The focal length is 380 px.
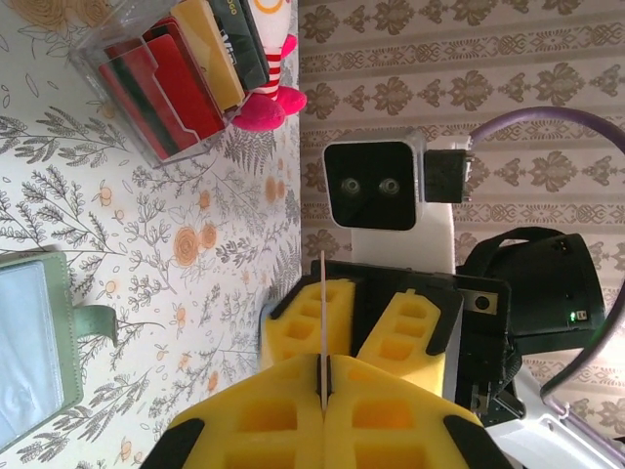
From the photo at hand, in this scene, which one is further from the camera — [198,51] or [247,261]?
[247,261]

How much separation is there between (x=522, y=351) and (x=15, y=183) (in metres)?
0.32

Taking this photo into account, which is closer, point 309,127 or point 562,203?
point 562,203

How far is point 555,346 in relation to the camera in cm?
23.2

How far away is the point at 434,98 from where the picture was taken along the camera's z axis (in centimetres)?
67.0

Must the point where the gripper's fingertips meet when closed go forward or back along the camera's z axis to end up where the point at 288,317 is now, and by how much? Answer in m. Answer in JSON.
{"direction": "forward", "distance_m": 0.050}

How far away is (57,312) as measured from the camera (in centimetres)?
23.5

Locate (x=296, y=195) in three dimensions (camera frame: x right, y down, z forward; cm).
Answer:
(-3.4, -6.9, 67.0)

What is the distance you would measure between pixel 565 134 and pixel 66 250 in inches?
27.58

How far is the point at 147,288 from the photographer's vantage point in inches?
12.64

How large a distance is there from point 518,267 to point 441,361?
0.13 metres

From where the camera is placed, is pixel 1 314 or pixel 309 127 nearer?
pixel 1 314

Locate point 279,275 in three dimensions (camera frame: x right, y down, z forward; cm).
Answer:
(-5.8, 6.4, 61.0)

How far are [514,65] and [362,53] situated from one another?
0.851 feet

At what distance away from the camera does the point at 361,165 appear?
0.548ft

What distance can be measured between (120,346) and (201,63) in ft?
0.76

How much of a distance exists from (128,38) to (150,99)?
4.2 centimetres

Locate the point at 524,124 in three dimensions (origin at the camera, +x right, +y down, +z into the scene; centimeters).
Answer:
(34.9, -18.5, 63.0)

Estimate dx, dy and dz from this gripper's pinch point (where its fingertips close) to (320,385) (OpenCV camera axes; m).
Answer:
(-0.001, -0.005, -0.020)

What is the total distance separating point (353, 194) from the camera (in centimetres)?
17.5

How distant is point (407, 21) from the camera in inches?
26.36

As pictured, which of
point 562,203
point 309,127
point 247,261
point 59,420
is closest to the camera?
point 59,420

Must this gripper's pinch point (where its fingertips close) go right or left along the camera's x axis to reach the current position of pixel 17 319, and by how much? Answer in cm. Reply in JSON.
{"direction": "left", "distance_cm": 17.0}

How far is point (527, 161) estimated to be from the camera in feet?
2.08

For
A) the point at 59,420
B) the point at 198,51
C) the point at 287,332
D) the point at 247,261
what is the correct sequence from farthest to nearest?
the point at 247,261, the point at 198,51, the point at 59,420, the point at 287,332

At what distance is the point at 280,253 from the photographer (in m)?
0.61

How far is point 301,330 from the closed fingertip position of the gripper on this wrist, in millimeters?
46
